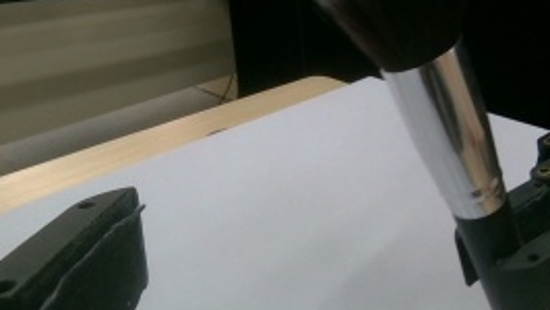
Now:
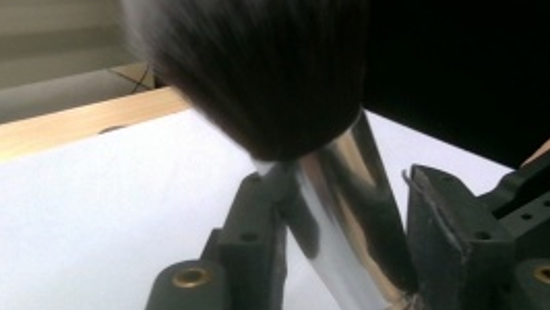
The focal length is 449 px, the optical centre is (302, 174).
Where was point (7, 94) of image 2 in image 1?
[113, 115]
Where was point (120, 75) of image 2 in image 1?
[206, 91]
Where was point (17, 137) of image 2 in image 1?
[144, 142]
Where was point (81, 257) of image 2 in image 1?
[210, 230]
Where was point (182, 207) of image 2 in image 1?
[286, 190]
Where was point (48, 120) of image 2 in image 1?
[166, 128]
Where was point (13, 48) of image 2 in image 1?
[118, 74]
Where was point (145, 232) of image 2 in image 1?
[258, 210]
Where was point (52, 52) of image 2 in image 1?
[149, 75]
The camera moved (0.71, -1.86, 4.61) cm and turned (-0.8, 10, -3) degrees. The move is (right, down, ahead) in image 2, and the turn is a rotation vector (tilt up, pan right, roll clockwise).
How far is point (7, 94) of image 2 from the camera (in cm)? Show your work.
Match in image 1: (113, 115)
Lens distortion: small
With the camera's turn undone = (113, 115) rotated by (0.8, -10, 3) degrees = (16, 90)
Disparity in x = 16 - 7 = 9 px, too small to triangulate
Depth by eye: about 149.2 cm
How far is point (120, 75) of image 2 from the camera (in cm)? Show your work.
Match in image 1: (206, 91)
Lens distortion: small
With the camera's turn undone = (206, 91) rotated by (0.8, -10, 3) degrees = (125, 72)
Disparity in x = 125 - 120 = 5 px, too small to triangulate
Depth by eye: about 185.9 cm
